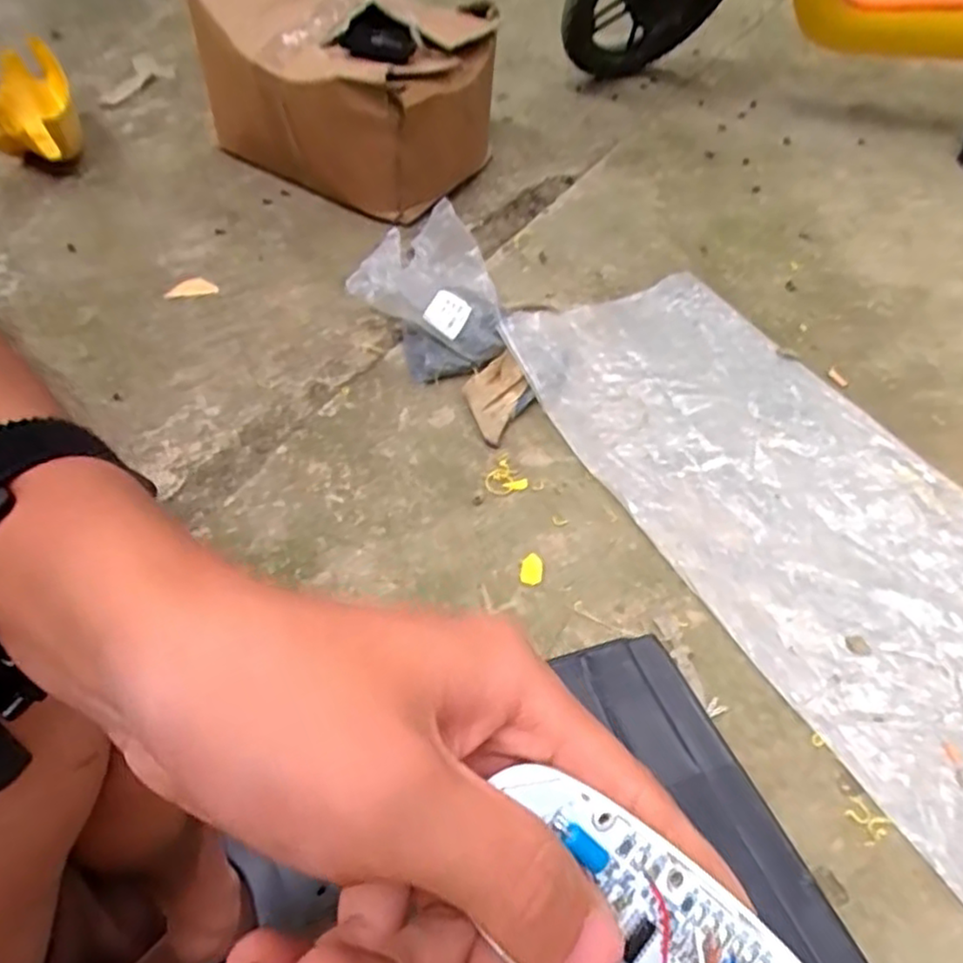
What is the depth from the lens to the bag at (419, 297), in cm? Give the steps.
Edge pixels: (389, 230), (481, 367)
Actual size parallel to the image plane ≈ 21.9 cm
Apparent size = sqrt((481 - 389)^2 + (367 - 230)^2) = 165 px
Focal length ≈ 700 px
Depth = focal length * actual size / apparent size = 700 * 21.9 / 165 = 92.9 cm
